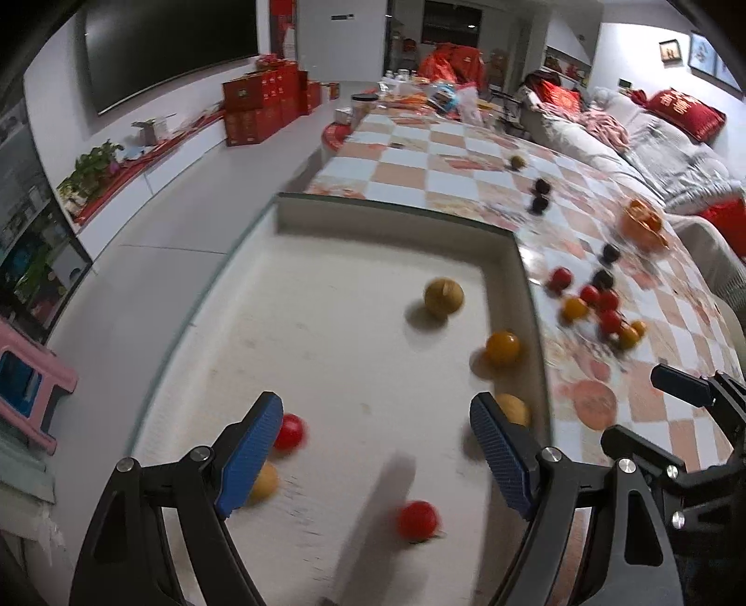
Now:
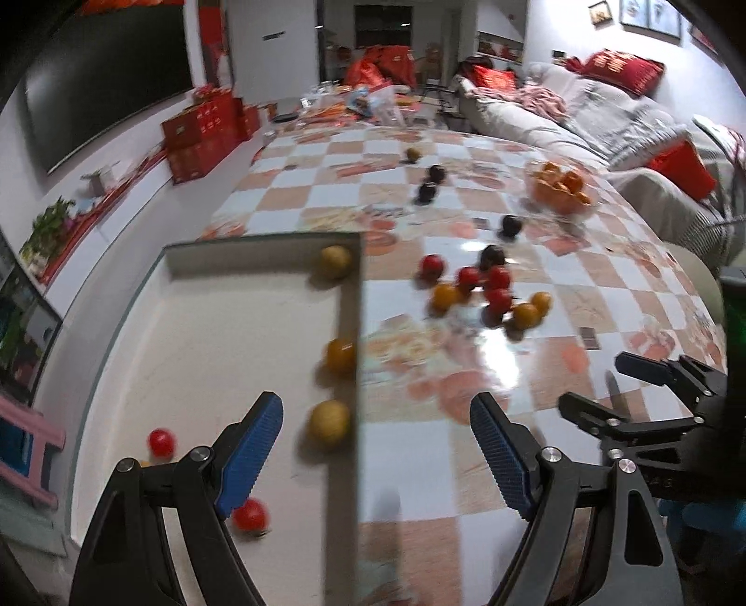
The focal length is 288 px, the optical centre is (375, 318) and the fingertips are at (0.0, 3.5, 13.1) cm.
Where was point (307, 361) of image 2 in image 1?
[462, 349]
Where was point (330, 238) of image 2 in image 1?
[480, 228]
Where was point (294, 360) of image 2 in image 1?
[447, 346]
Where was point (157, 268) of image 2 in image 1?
[268, 215]
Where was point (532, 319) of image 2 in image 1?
[635, 343]
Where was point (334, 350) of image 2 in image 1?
[499, 342]
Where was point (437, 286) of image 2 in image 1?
[566, 298]
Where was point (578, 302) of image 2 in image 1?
[657, 335]
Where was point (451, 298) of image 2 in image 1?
[580, 311]
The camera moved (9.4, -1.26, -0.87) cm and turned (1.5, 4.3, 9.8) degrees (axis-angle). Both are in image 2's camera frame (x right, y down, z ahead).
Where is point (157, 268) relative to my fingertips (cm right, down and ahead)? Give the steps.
Match in image 1: (268, 215)
Lens distortion: too large to triangulate
Depth ≈ 21.9 cm
Right of the camera ≈ -21.3 cm
Down from the camera ≈ -5.0 cm
From the fingertips = (right, down, depth) - fingertips = (-21.3, -5.0, 21.9) - (0.0, 3.5, 13.1) = (-21.3, -8.5, 8.8) cm
Between the fingers? no
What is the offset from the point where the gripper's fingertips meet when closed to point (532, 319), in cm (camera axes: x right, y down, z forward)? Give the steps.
Match in image 1: (635, 343)
Lens distortion: too large to triangulate
Depth ≈ 20.4 cm
Right of the camera ≈ 12.3 cm
Down from the camera ≈ 0.0 cm
From the fingertips = (right, down, depth) - fingertips = (12.3, 0.0, 20.4) - (0.0, 3.5, 13.1) = (12.3, -3.5, 7.3) cm
Between the fingers? no
